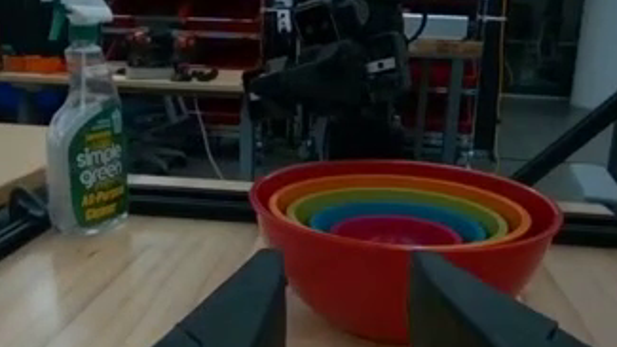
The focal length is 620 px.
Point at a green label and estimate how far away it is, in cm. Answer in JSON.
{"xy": [99, 141], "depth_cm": 70.4}
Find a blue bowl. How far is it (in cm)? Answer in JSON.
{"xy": [428, 213], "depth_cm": 59.6}
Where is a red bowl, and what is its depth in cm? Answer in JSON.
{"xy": [348, 273], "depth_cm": 44.6}
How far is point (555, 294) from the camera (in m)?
0.61
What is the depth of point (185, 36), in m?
3.33
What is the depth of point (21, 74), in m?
2.71
